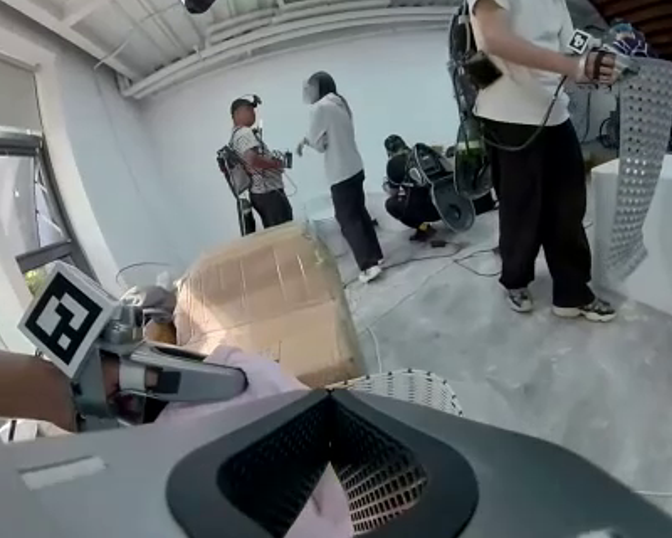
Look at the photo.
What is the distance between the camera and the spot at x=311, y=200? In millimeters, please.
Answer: 2902 millimeters
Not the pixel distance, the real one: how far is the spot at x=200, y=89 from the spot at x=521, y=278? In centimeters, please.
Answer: 355.4 centimeters
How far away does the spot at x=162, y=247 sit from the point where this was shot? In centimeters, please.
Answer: 224.5 centimeters
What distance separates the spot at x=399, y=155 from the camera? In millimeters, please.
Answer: 2048 millimeters
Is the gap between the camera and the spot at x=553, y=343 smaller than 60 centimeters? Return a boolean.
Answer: false
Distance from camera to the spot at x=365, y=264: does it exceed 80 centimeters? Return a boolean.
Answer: true
